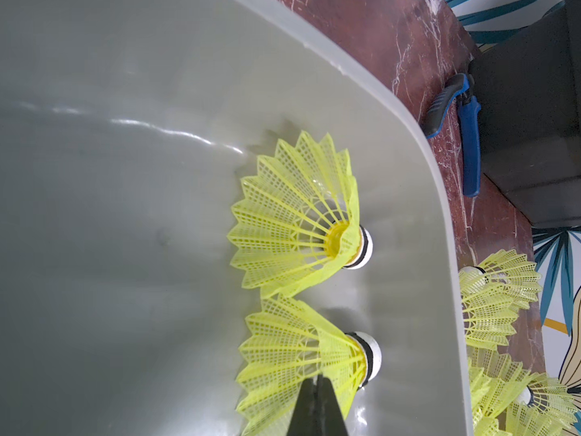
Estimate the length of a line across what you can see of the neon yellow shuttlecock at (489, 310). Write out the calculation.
Real span ≈ 5.1 cm
Edge pixels: (486, 285), (494, 349)
Span in the image = sqrt((494 - 486)^2 + (349 - 285)^2) = 64 px
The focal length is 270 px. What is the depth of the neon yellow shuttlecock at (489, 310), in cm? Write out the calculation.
Depth = focal length * real span / span in the image = 270 * 5.1 / 64 = 21.5 cm
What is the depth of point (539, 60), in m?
0.290
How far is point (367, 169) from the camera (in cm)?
14.4
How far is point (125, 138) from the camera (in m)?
0.101
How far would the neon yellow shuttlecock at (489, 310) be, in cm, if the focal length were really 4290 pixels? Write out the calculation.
Depth = focal length * real span / span in the image = 4290 * 5.1 / 64 = 341.9 cm
